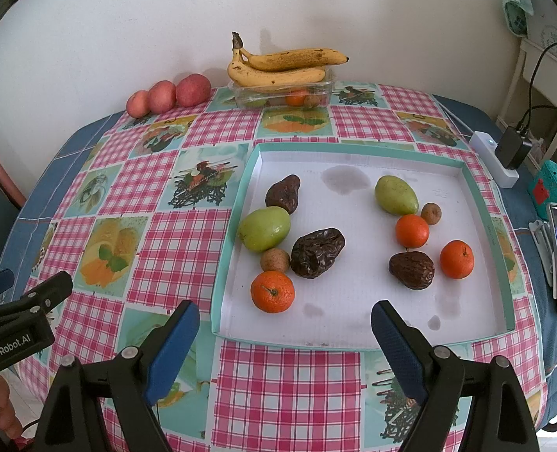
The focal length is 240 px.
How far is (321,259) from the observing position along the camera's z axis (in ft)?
0.652

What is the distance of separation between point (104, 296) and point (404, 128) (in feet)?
1.624

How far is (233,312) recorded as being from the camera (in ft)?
0.681

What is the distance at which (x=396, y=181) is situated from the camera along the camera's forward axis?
22.8cm

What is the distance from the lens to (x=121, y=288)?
0.758ft

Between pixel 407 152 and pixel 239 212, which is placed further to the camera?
pixel 407 152

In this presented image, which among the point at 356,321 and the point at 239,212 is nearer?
the point at 356,321

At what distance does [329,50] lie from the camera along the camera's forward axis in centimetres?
33.4

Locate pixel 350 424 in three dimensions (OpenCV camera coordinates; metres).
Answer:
(0.059, 0.161, 0.140)

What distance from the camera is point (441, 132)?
33.3cm

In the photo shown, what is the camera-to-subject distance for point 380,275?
212 millimetres

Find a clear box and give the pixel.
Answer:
(284, 94)

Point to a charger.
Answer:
(513, 147)

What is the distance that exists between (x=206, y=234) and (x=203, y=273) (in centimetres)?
4.9

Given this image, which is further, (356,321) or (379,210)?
(379,210)

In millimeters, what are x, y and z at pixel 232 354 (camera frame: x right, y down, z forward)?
(-41, 112, 186)

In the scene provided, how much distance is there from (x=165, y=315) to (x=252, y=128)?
29.3 centimetres

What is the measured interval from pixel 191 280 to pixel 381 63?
0.561m

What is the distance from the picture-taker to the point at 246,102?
379mm

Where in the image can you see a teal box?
(550, 189)
